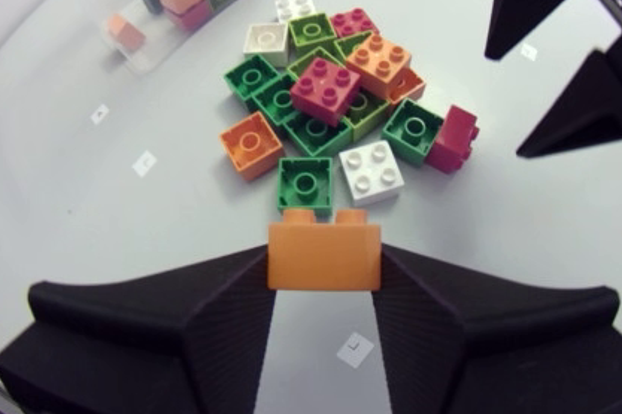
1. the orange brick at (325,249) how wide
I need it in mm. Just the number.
19
